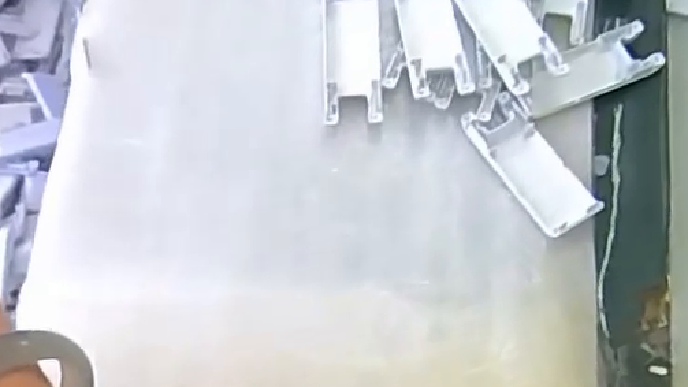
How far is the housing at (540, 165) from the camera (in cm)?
51.3
